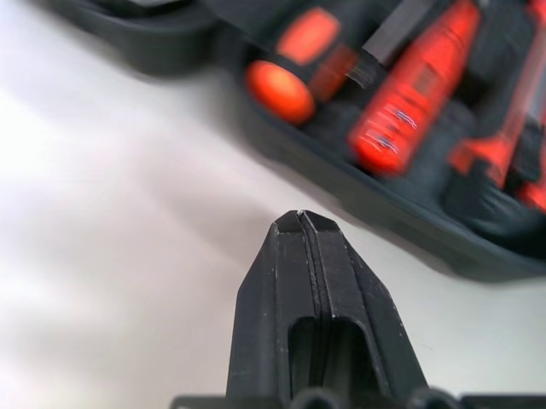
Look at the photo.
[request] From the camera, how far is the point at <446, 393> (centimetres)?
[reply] about 4.7 centimetres
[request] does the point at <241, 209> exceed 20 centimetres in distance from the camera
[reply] no
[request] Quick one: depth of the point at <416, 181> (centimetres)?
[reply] about 11.2 centimetres
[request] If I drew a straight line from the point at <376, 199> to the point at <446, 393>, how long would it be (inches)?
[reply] about 2.6 inches
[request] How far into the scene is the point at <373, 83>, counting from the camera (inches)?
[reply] about 4.9 inches
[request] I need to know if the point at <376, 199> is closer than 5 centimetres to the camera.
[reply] no
